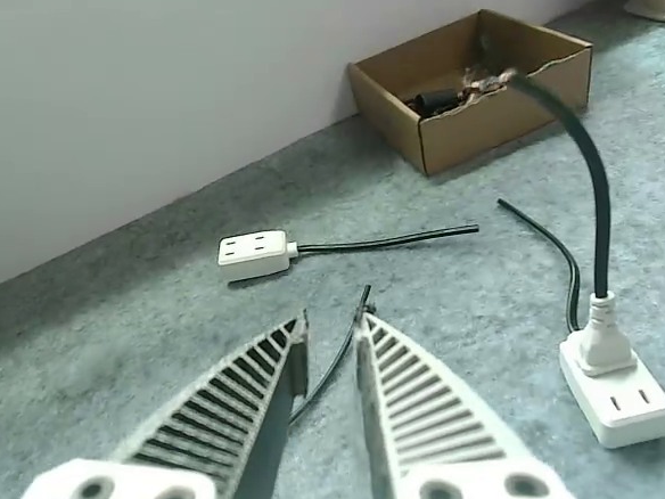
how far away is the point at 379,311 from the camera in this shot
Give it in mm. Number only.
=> 316
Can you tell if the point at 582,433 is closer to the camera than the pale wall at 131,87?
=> Yep.
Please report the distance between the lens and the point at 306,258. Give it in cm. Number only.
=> 37.3
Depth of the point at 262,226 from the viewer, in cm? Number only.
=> 41.8
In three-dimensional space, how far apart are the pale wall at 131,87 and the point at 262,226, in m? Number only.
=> 0.158
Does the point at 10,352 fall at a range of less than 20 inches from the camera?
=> Yep.
